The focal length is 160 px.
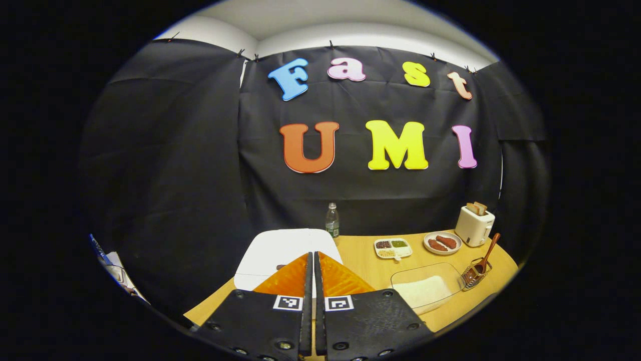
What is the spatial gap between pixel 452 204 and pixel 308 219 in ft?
2.87

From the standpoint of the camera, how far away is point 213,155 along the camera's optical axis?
0.69m

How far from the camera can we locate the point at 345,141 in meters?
0.80

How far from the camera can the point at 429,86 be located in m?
0.62

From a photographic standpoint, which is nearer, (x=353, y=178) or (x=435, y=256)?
(x=435, y=256)

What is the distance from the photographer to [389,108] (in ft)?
2.38

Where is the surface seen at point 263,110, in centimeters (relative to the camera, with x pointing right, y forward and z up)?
(-33.6, 83.0, 48.9)

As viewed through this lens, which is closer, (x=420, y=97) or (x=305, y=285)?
(x=305, y=285)

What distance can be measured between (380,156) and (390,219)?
1.298 feet

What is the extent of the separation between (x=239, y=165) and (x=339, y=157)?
0.58 metres

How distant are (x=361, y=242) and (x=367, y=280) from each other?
0.897 ft

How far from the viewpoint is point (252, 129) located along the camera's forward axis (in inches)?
32.83

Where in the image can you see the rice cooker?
(280, 255)

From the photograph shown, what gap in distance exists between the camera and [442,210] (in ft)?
2.36

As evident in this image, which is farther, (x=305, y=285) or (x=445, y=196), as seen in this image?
(x=445, y=196)

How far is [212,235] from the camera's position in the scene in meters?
0.67

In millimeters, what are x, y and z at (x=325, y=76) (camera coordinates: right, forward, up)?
(36, 751, 710)

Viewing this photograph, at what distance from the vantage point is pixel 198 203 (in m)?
0.62
